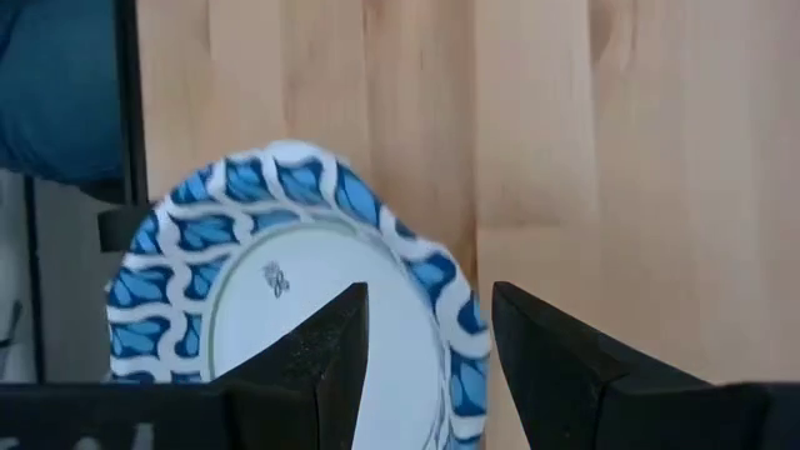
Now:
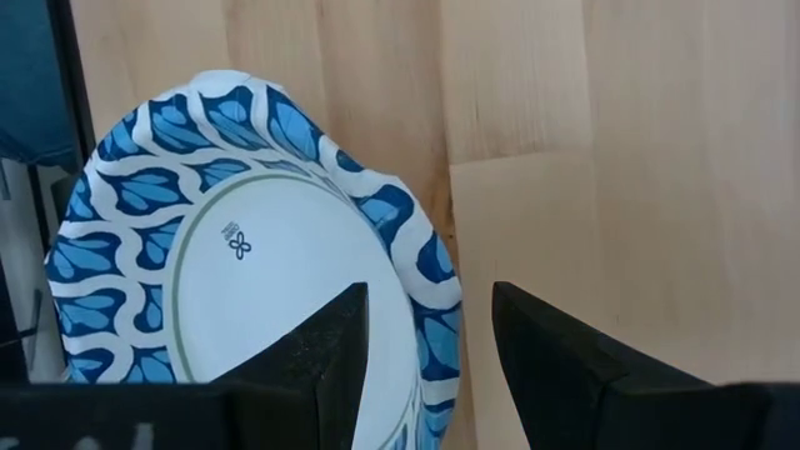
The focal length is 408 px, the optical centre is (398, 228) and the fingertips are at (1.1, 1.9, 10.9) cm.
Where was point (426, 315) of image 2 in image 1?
[462, 361]
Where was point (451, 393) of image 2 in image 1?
[479, 429]
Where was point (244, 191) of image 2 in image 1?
[289, 236]
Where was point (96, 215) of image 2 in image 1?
[159, 251]
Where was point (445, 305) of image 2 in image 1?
[478, 354]
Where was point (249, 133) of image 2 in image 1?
[312, 194]
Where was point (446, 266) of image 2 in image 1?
[481, 321]
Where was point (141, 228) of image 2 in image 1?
[194, 263]
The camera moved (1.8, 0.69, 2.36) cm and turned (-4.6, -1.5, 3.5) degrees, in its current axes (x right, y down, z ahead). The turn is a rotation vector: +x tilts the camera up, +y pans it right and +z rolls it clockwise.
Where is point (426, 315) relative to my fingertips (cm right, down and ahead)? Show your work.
In image 1: (462, 361)
Lens distortion: small
With the camera's turn undone = (462, 361) rotated by (4.6, 1.5, -3.5) degrees = (478, 322)
Disparity in x = 478 - 426 = 52 px
Pixels from centre = 478 - 398 = 80 px
Depth = (focal length * move right - pixels from centre * move ahead) / disparity = (408 * 1.8 - 80 * 2.36) / 52 = (734.4 - 188.8) / 52 = 545.6 / 52 = 10.5 cm
Right of the camera = (x - centre x) * depth / focal length = (426 - 398) * 10.5 / 408 = 0.7 cm
Down from the camera = (y - centre y) * depth / focal length = (315 - 228) * 10.5 / 408 = 2.2 cm
Offset = (right, down, depth) - fingertips = (0.7, 2.2, 10.5) - (1.1, 1.9, 10.9) = (-0.4, 0.3, -0.4) cm
Between the fingers? yes
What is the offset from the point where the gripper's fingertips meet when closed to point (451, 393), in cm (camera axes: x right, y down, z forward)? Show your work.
In image 1: (479, 429)
Lens distortion: small
With the camera's turn undone = (479, 429) rotated by (4.6, 1.5, -3.5) degrees = (498, 385)
Disparity in x = 498 - 451 = 47 px
Pixels from centre = 498 - 398 = 100 px
Depth = (focal length * move right - pixels from centre * move ahead) / disparity = (408 * 1.8 - 100 * 2.36) / 47 = (734.4 - 236) / 47 = 498.4 / 47 = 10.6 cm
Right of the camera = (x - centre x) * depth / focal length = (451 - 398) * 10.6 / 408 = 1.4 cm
Down from the camera = (y - centre y) * depth / focal length = (393 - 228) * 10.6 / 408 = 4.3 cm
Offset = (right, down, depth) - fingertips = (1.4, 4.3, 10.6) - (1.1, 1.9, 10.9) = (0.3, 2.4, -0.3) cm
Between the fingers? no
